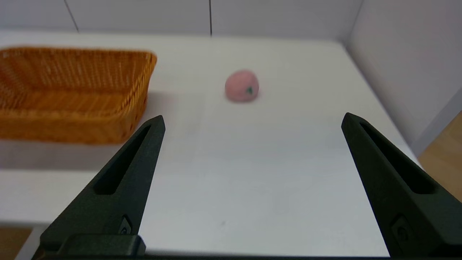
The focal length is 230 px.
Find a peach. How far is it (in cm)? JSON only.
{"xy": [242, 86], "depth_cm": 40.2}
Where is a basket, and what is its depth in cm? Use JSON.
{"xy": [72, 94], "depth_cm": 43.6}
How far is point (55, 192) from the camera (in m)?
0.283
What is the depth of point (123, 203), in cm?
7.7
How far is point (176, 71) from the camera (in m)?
0.504
